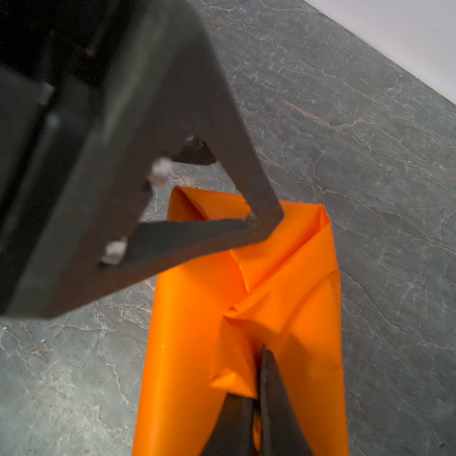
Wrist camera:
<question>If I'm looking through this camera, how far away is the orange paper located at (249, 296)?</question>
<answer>around 0.098 meters</answer>
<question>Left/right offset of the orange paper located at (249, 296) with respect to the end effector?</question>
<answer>0.001 meters left</answer>
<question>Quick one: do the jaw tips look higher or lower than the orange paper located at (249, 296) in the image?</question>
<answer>lower</answer>
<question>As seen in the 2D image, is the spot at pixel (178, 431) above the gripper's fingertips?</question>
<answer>no</answer>
